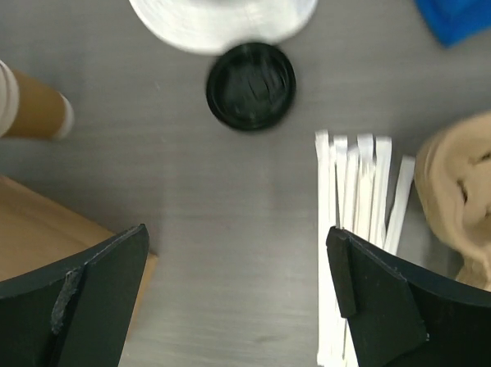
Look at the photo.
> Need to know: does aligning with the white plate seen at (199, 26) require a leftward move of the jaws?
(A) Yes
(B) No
(A) Yes
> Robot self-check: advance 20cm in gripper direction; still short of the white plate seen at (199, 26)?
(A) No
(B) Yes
(B) Yes
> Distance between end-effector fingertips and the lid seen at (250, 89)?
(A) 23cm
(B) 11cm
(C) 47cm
(A) 23cm
